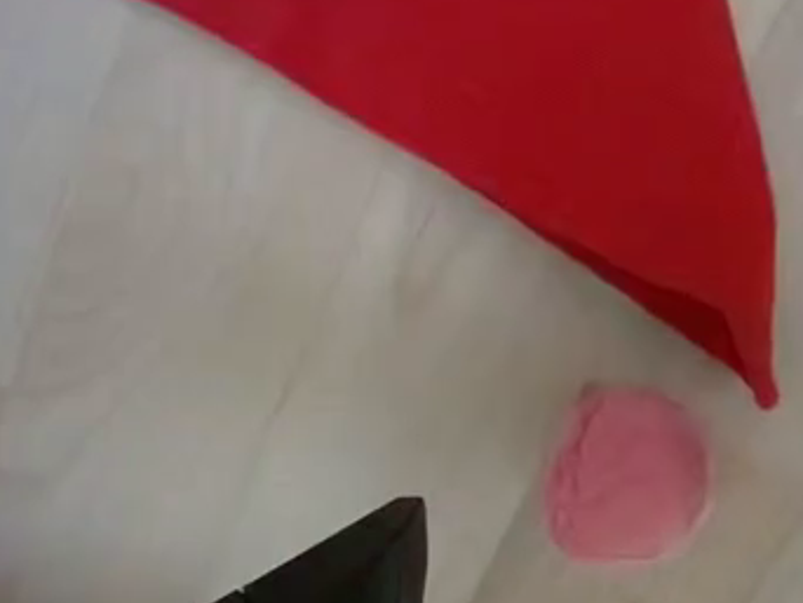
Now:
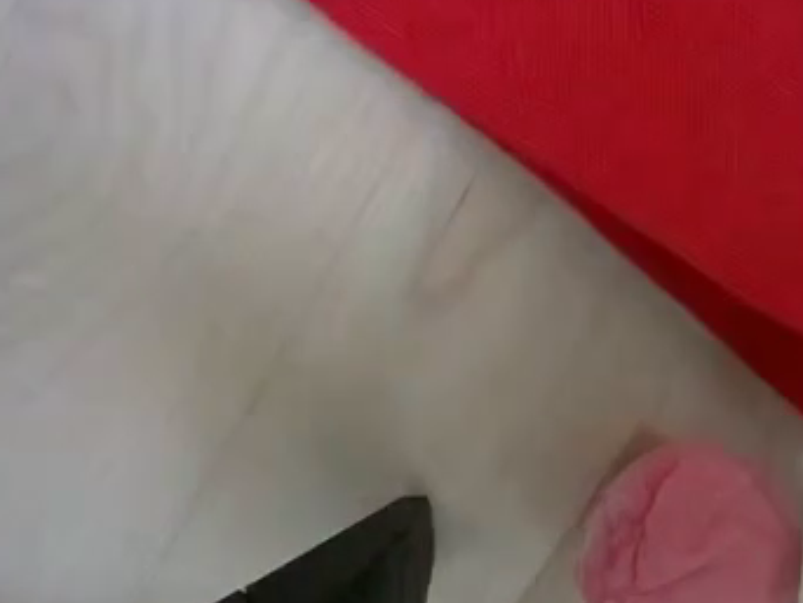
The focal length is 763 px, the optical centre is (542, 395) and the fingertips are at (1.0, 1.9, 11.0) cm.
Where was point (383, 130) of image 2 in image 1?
[363, 175]
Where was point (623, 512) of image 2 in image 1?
[565, 443]
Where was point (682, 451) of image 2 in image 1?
[606, 393]
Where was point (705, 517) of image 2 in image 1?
[632, 442]
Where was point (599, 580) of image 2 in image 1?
[553, 497]
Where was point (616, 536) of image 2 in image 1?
[561, 462]
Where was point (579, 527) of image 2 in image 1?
[544, 465]
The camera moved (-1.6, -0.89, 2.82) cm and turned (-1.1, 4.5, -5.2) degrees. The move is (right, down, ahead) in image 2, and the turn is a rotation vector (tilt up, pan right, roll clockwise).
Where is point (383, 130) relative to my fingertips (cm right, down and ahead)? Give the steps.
Match in image 1: (363, 175)
Lens distortion: small
Without the rotation = (363, 175) rotated by (1.1, -4.5, 5.2) degrees = (319, 136)
Shift in x = 319 - 383 = -64 px
Pixels from centre = 319 - 542 = -223 px
Depth = (focal length * move right - pixels from centre * move ahead) / shift = (763 * (-1.6) - (-223) * 2.82) / (-64) = (-1220.8 - (-628.86)) / (-64) = -591.94 / (-64) = 9.2 cm
Right of the camera = (x - centre x) * depth / focal length = (383 - 542) * 9.2 / 763 = -1.9 cm
Down from the camera = (y - centre y) * depth / focal length = (130 - 395) * 9.2 / 763 = -3.2 cm
From the fingertips = (right, down, depth) - fingertips = (-1.9, -3.2, 9.2) - (1.0, 1.9, 11.0) = (-2.9, -5.1, -1.8) cm
Is that point where the fingertips would close? no
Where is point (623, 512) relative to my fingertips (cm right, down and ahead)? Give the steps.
Match in image 1: (565, 443)
Lens distortion: small
Without the rotation = (565, 443) rotated by (1.1, -4.5, 5.2) degrees = (501, 428)
Shift in x = 501 - 623 = -122 px
Pixels from centre = 501 - 542 = -41 px
Depth = (focal length * move right - pixels from centre * move ahead) / shift = (763 * (-1.6) - (-41) * 2.82) / (-122) = (-1220.8 - (-115.62)) / (-122) = -1105.18 / (-122) = 9.1 cm
Right of the camera = (x - centre x) * depth / focal length = (623 - 542) * 9.1 / 763 = 1.0 cm
Down from the camera = (y - centre y) * depth / focal length = (512 - 395) * 9.1 / 763 = 1.4 cm
From the fingertips = (right, down, depth) - fingertips = (1.0, 1.4, 9.1) - (1.0, 1.9, 11.0) = (0.0, -0.5, -1.9) cm
Is that point where the fingertips would close? maybe
